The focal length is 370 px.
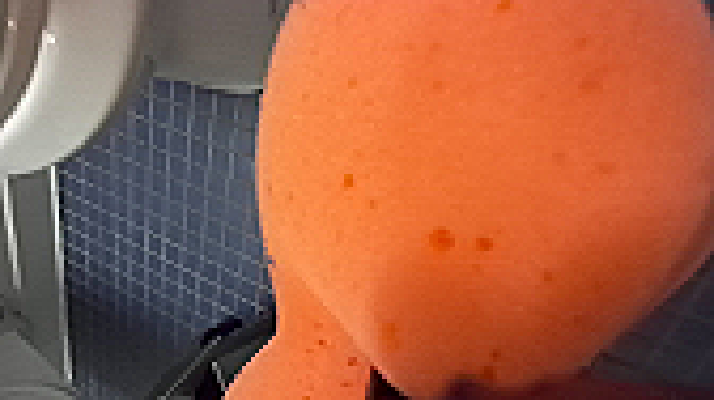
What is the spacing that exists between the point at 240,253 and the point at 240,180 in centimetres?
15.8

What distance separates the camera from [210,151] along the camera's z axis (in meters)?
0.73

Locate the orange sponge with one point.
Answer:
(478, 193)

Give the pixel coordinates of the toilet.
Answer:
(65,95)

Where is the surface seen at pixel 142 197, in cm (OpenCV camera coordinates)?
(-46.6, -1.2, 84.4)

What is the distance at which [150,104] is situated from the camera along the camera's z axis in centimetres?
76.0

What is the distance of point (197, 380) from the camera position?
53.9cm

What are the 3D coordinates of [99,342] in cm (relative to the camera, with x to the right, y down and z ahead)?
(-72.7, 41.0, 108.5)

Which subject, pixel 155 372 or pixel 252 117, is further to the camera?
pixel 155 372

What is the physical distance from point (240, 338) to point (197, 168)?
1.228ft

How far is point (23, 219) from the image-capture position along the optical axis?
918 mm

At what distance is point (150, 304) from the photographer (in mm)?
942

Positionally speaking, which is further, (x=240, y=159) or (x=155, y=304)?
(x=155, y=304)

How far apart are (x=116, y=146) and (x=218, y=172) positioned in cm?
28.7

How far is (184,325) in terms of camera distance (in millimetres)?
916

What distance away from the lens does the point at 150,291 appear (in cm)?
92.9

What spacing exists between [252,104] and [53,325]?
0.97 meters

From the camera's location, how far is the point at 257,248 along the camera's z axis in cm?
75.3
